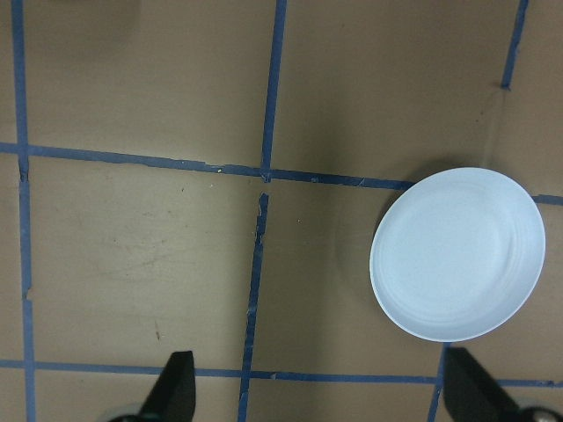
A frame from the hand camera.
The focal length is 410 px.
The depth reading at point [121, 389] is 19 in.
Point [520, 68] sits 17 in from the camera.
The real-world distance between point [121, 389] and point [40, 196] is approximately 9 in.
